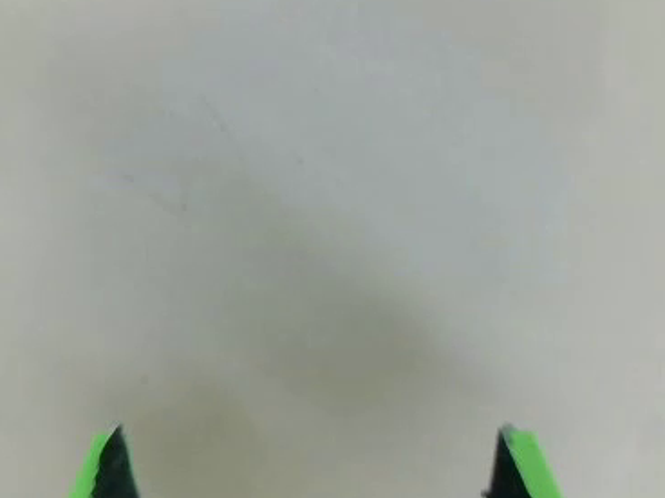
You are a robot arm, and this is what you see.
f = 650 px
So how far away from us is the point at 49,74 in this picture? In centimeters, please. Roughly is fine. The point at 49,74 sits about 21 cm away.
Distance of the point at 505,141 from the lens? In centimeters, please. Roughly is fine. Roughly 24 cm from the viewpoint.
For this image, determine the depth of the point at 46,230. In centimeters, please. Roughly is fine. The depth is 22 cm.
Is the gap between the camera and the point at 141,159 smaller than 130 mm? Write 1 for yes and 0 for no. 0
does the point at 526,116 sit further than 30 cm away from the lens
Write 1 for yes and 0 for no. 0
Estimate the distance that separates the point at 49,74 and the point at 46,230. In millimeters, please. About 55 mm.
